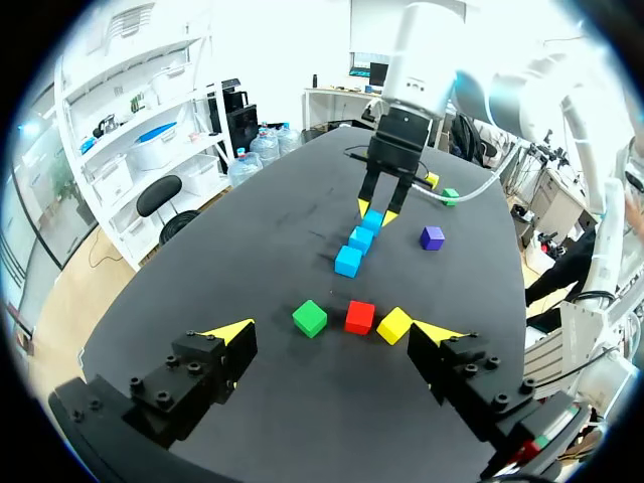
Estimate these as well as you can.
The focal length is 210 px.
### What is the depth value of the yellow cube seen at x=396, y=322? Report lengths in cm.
Its depth is about 22.9 centimetres.

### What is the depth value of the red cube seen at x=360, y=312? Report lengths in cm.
Its depth is about 23.9 centimetres.

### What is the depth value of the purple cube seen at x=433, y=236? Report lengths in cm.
Its depth is about 32.6 centimetres.

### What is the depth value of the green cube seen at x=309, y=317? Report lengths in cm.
Its depth is about 23.3 centimetres.

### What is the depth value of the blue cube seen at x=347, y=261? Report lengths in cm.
Its depth is about 29.0 centimetres.

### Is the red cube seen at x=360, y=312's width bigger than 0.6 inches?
yes

